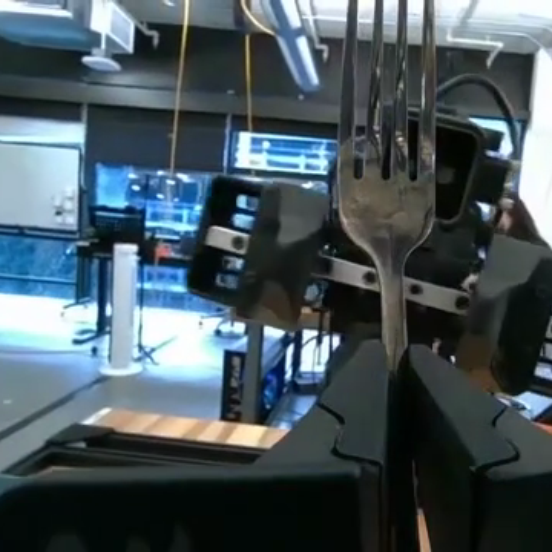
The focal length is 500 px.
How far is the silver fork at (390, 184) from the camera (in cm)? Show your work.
True span: about 2.2 cm
Edge pixels: (336, 184), (434, 185)
Span in the image = sqrt((434 - 336)^2 + (185 - 184)^2) = 98 px
Depth = focal length * true span / span in the image = 500 * 2.2 / 98 = 11.2 cm
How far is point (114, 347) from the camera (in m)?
3.225
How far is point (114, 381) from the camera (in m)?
3.068
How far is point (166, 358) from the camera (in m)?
3.595
